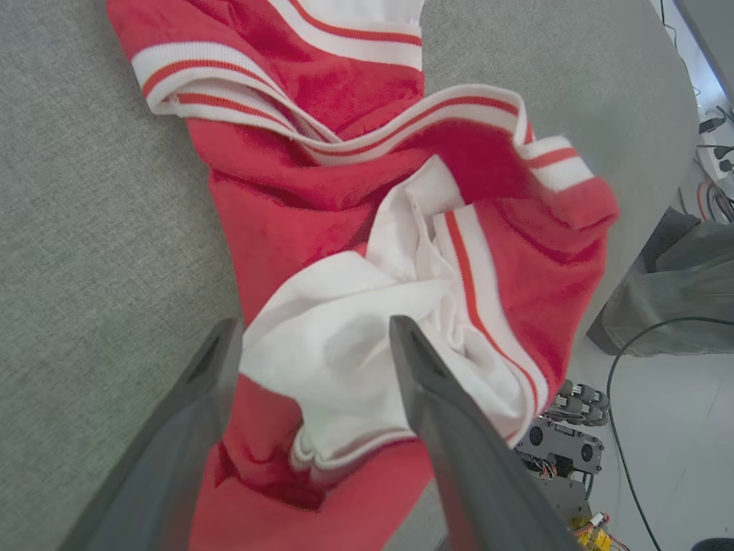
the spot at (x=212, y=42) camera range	0.122 metres
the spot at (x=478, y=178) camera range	0.151 metres
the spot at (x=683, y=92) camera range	0.383 metres
